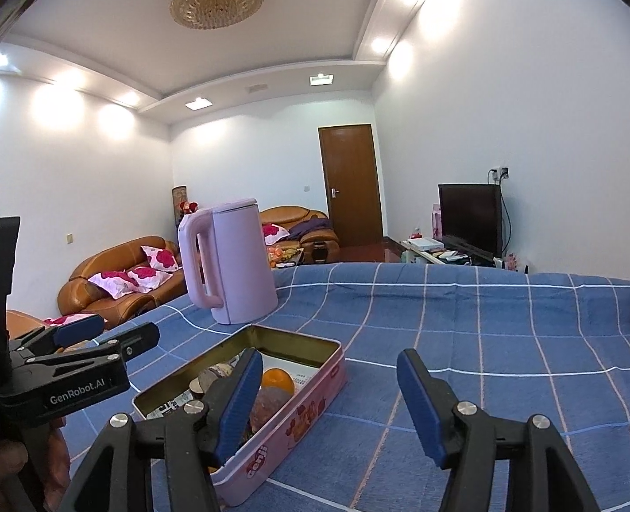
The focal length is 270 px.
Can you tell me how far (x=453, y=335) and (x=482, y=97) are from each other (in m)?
1.835

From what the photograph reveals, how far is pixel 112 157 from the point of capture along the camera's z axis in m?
2.628

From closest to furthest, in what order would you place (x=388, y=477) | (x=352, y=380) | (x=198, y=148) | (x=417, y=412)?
(x=417, y=412) → (x=388, y=477) → (x=352, y=380) → (x=198, y=148)

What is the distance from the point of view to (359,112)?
162.33 inches

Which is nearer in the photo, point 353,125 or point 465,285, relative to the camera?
point 465,285

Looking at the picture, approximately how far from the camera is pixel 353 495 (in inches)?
5.50

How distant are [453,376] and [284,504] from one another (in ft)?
0.711

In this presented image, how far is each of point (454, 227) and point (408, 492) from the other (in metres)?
2.042

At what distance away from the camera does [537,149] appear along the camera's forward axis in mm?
999

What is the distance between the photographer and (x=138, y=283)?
2.134m

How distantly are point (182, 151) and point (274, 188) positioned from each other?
6.021 ft

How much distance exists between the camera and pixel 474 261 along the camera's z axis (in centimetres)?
157.9

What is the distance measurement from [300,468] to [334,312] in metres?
0.295

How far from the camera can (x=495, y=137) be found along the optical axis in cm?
135.6

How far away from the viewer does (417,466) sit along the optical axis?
6.07 inches

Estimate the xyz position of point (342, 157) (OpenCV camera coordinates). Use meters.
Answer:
(0.429, -1.631, 4.276)

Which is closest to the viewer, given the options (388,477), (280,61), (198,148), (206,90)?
(388,477)

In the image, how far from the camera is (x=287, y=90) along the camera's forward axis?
12.527 ft

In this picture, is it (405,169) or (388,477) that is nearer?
(388,477)

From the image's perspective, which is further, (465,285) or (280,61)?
(280,61)

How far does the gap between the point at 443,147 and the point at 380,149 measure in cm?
219.2

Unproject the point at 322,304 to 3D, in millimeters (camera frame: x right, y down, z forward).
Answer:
(13, 87, 488)

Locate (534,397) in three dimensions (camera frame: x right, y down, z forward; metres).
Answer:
(0.223, 0.137, 0.180)
